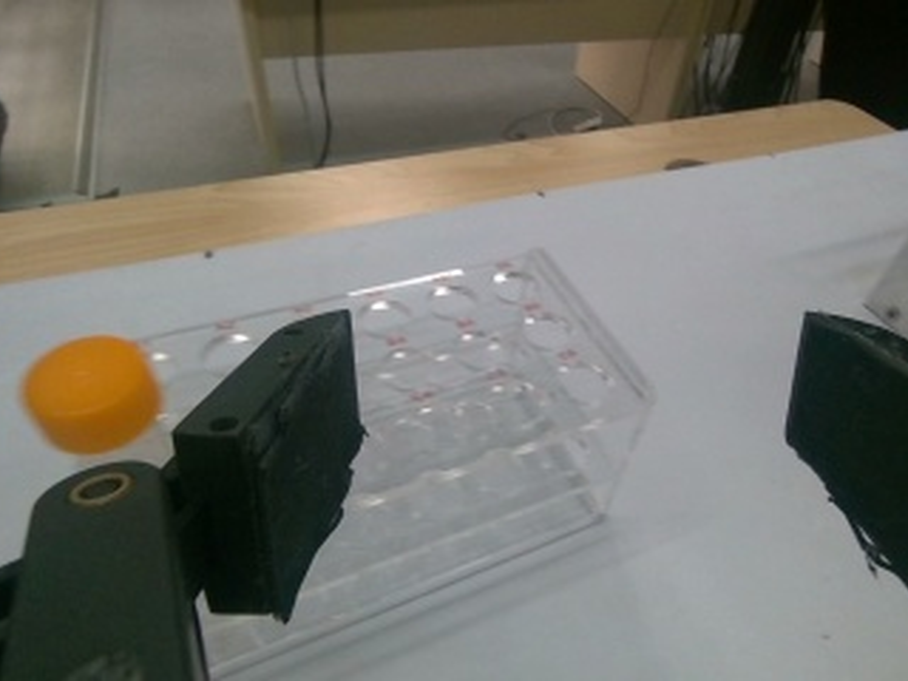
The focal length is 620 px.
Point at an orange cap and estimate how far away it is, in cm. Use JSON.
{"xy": [92, 390], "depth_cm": 11.0}
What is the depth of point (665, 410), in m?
0.280
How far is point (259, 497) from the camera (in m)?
0.068
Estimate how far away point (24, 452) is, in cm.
23.3
